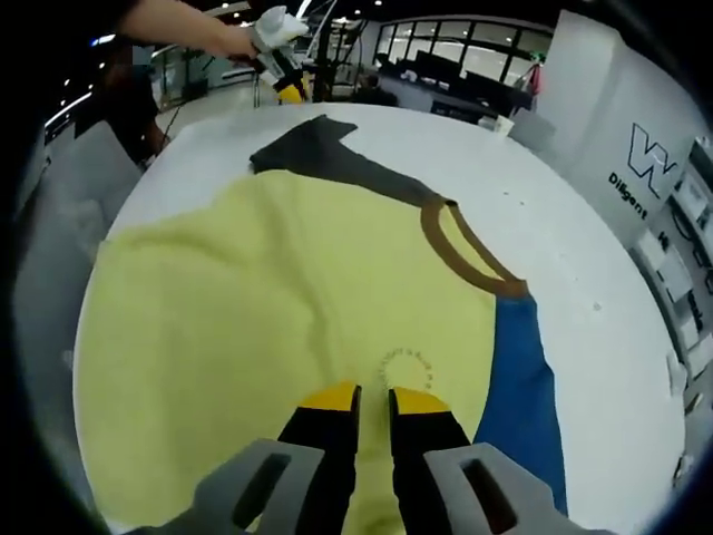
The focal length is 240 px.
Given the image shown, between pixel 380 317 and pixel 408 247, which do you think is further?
pixel 408 247

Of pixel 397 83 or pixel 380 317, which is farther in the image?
pixel 397 83

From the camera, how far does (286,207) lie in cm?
20.6

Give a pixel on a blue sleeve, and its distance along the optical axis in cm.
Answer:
(519, 390), 13.3 cm

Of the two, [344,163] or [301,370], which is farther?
[344,163]

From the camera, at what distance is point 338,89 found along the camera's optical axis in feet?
9.865

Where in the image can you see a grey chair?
(72, 188)

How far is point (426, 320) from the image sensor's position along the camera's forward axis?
0.514 ft

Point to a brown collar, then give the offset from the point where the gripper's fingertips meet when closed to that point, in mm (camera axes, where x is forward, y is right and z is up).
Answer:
[457, 245], offset (82, 71, 87)

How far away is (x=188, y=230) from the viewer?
0.173m

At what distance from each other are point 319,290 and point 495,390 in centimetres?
14.0

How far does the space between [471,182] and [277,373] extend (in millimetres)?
352

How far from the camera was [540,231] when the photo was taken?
11.05 inches

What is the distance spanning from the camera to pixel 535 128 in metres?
1.410

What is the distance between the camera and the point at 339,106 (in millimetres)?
496

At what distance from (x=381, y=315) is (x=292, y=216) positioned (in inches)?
4.78

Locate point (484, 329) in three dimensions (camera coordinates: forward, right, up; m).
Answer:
(0.159, 0.085, -0.037)

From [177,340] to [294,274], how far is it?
0.101 metres

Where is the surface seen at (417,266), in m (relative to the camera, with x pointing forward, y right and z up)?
(0.185, 0.038, 0.010)

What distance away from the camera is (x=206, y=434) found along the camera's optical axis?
3.55 inches
